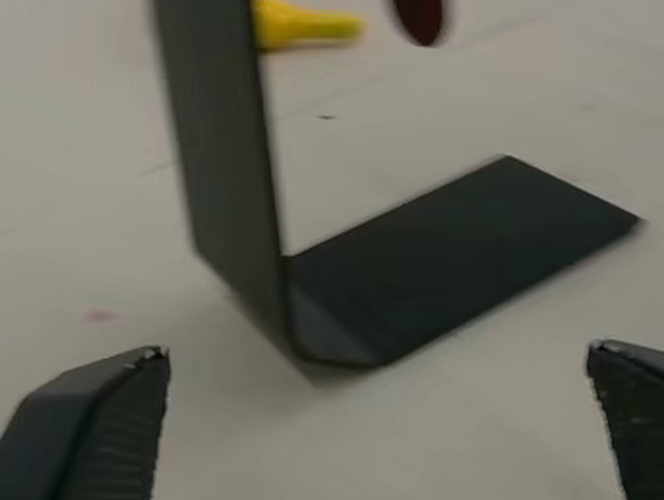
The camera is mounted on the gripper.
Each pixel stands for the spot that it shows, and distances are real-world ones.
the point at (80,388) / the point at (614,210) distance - 18.5 cm
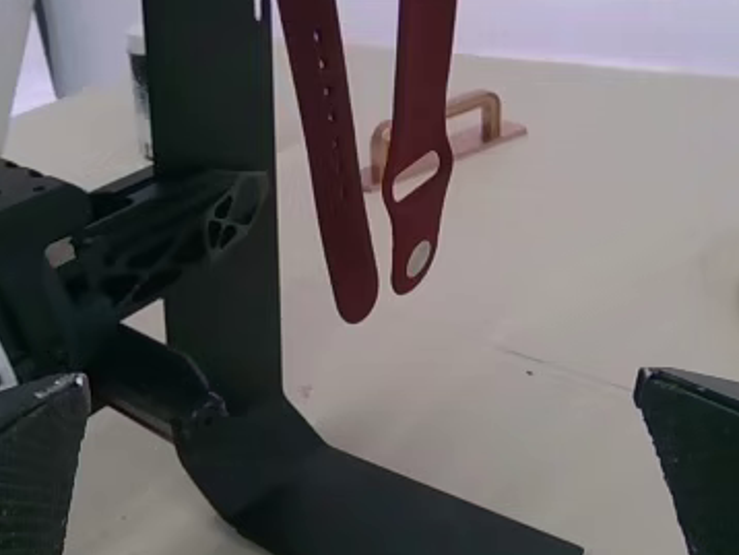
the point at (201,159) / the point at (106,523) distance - 12.9 cm
